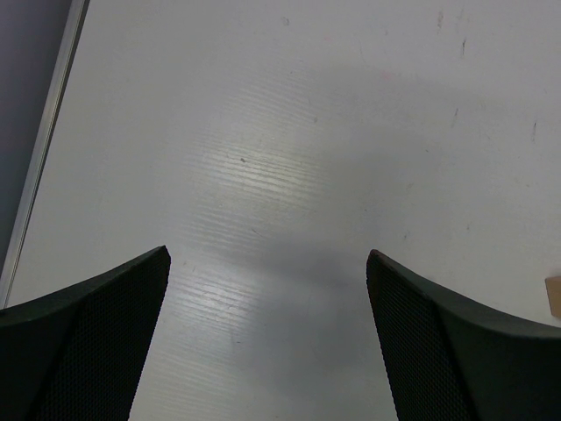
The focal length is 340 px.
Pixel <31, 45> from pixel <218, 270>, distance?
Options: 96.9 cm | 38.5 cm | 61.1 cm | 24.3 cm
24.3 cm
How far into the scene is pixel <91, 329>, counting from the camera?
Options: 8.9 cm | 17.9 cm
8.9 cm
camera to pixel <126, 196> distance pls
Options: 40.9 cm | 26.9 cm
26.9 cm
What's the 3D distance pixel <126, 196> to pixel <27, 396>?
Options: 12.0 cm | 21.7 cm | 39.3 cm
21.7 cm
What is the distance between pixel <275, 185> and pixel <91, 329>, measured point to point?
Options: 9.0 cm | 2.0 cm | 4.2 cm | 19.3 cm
19.3 cm
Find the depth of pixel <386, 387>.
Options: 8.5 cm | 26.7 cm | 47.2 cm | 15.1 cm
26.7 cm
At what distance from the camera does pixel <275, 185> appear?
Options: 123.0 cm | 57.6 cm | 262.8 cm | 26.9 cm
26.9 cm
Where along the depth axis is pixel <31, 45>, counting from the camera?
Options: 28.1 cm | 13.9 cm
28.1 cm
